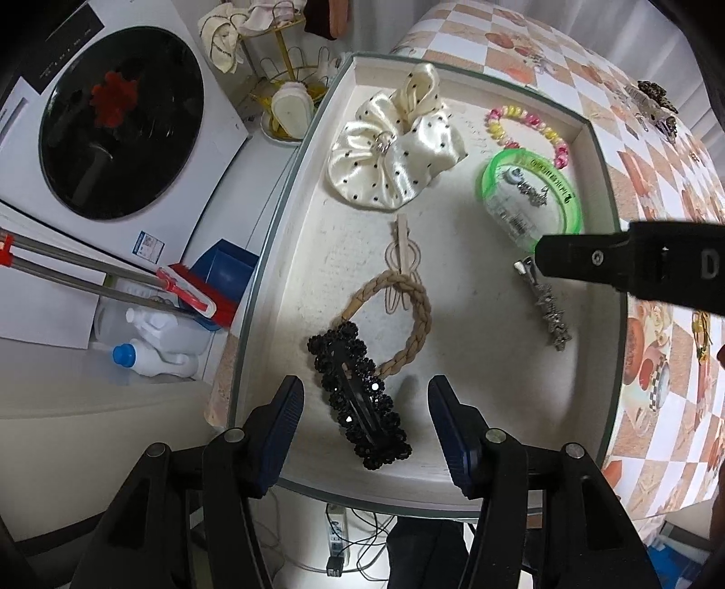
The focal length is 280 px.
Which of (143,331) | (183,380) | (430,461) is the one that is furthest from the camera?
(183,380)

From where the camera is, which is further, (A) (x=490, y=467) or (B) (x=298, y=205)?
(B) (x=298, y=205)

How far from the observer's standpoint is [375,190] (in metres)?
0.152

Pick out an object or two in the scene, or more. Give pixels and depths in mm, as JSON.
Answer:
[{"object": "white tray", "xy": [281, 236], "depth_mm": 140}, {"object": "black beaded hair clip", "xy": [358, 399], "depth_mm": 135}]

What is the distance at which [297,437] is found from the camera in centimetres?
14.5

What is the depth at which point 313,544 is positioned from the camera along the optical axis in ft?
2.041

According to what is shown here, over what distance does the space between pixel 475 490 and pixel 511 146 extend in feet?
0.700

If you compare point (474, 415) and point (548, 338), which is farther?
point (548, 338)

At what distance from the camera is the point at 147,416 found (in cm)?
42.5

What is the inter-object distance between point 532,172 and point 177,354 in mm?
836

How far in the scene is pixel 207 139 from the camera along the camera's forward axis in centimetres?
63.5

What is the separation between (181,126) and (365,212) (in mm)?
749

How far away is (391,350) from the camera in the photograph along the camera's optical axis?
0.149 m

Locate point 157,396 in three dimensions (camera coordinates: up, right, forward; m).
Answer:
(-0.200, -0.478, 0.487)

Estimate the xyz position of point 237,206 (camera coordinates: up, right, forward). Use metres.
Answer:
(0.341, -0.424, 0.812)

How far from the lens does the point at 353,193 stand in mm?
156

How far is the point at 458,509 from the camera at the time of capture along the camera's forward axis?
0.111 meters

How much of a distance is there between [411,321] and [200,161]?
866 millimetres
